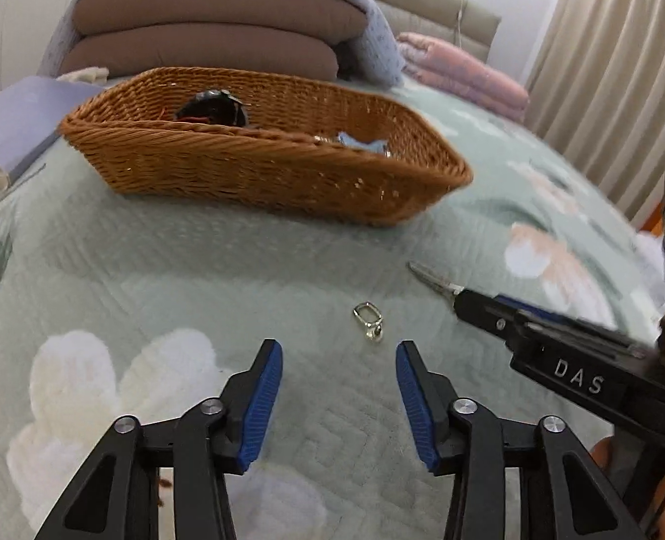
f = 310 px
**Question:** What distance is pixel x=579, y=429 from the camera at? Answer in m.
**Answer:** 0.133 m

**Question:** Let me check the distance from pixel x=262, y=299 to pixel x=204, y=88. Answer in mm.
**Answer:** 247 mm

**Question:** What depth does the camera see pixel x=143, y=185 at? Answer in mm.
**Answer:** 174 mm

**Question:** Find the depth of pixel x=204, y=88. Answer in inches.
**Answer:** 10.1 in

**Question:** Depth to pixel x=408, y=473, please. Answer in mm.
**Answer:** 108 mm

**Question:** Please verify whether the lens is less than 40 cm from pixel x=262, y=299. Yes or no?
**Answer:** yes

